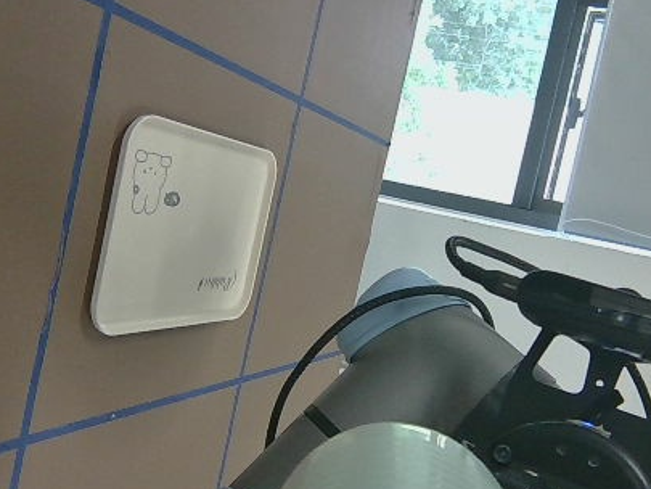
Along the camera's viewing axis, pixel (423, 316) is 48 centimeters out.
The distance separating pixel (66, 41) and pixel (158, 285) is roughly 29 centimeters.
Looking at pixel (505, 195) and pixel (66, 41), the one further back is pixel (505, 195).
